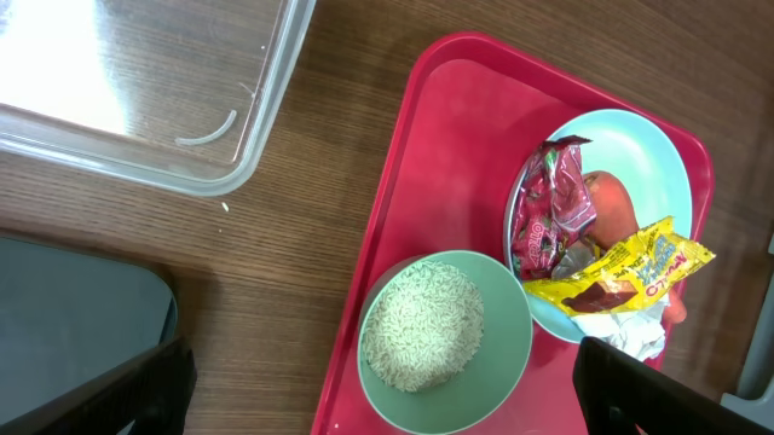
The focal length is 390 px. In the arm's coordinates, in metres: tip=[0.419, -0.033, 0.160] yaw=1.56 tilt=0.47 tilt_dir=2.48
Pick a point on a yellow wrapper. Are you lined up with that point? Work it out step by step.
Yellow wrapper: at (627, 279)
Where the gripper would land: (308, 248)
Error right in the image ≈ 0.192 m
Error up in the image ≈ -0.016 m
Image right, in the arm's axes = (cos(yaw), sin(yaw)) = (cos(1.56), sin(1.56)) = (0.011, 1.000)
Image up, in the arm's axes = (-sin(yaw), cos(yaw)) = (-1.000, 0.011)
Move = error right × image right + error up × image up = 0.192 × (0.011, 1.000) + (-0.016) × (-1.000, 0.011) = (0.018, 0.192) m
Goal = tip + move = (0.419, -0.033) + (0.018, 0.192) = (0.437, 0.159) m
Length of the move = √(0.018² + 0.192²) = 0.193 m
Lined up (within 0.02 m)? 0.193 ≥ 0.02, so no
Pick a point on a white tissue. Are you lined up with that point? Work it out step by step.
White tissue: at (630, 330)
Where the gripper would land: (308, 248)
Error right in the image ≈ 0.221 m
Error up in the image ≈ -0.059 m
Image right, in the arm's axes = (cos(yaw), sin(yaw)) = (cos(1.56), sin(1.56)) = (0.011, 1.000)
Image up, in the arm's axes = (-sin(yaw), cos(yaw)) = (-1.000, 0.011)
Move = error right × image right + error up × image up = 0.221 × (0.011, 1.000) + (-0.059) × (-1.000, 0.011) = (0.061, 0.220) m
Goal = tip + move = (0.419, -0.033) + (0.061, 0.220) = (0.480, 0.187) m
Length of the move = √(0.061² + 0.220²) = 0.228 m
Lined up (within 0.02 m)? 0.228 ≥ 0.02, so no
